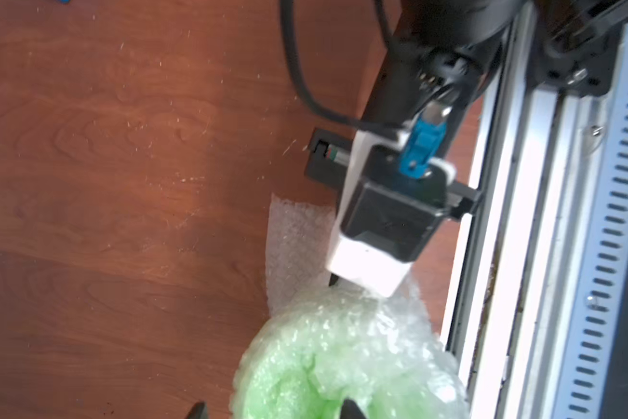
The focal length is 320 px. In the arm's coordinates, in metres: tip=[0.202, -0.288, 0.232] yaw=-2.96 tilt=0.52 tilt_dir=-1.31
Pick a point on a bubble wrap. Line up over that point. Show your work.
Bubble wrap: at (347, 343)
Going straight down, the gripper lands at: (283, 354)
Offset right in the picture ≈ 0.027 m
Offset up in the picture ≈ 0.005 m
Picture right, in the arm's axes = (cos(yaw), sin(yaw)) = (cos(-2.96), sin(-2.96)) = (-0.984, -0.181)
Picture up, in the arm's axes = (-sin(yaw), cos(yaw)) = (0.181, -0.984)
Move = offset right · picture right + offset up · picture up = 0.027 · (-0.984, -0.181) + 0.005 · (0.181, -0.984) = (-0.026, -0.010) m
Goal = tip + move = (0.202, -0.288) + (-0.026, -0.010) = (0.176, -0.298) m
Distance to move = √((-0.026)² + (-0.010)²) = 0.028 m
Lined up before the move (within 0.02 m)? 0.028 ≥ 0.02, so no
